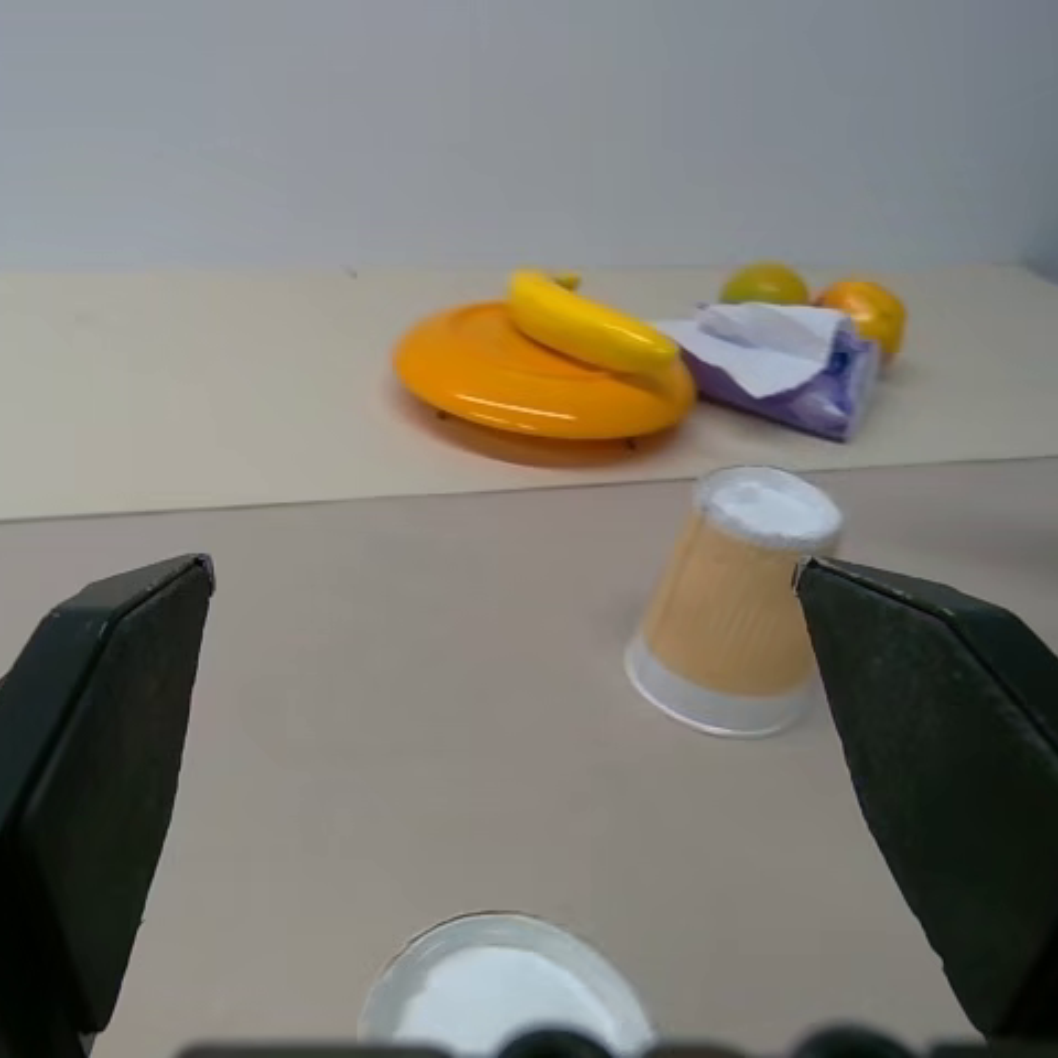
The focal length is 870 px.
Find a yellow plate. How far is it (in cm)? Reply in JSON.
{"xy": [463, 362], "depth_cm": 50.4}
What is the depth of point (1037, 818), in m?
0.065
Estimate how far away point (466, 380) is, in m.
0.493
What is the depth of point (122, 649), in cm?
7.6
